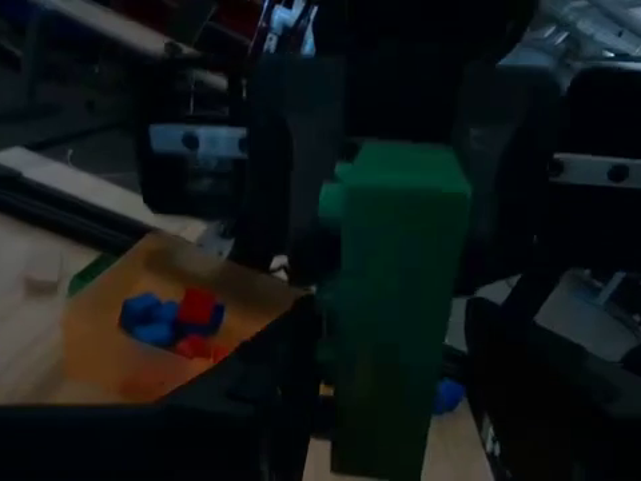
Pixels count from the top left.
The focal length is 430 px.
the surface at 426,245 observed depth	7 centimeters
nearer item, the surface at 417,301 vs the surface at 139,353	the surface at 417,301
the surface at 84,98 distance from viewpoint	354 centimeters
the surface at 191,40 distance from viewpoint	325 centimeters
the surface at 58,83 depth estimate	353 centimeters
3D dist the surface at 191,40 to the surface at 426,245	362 centimeters
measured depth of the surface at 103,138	308 centimeters
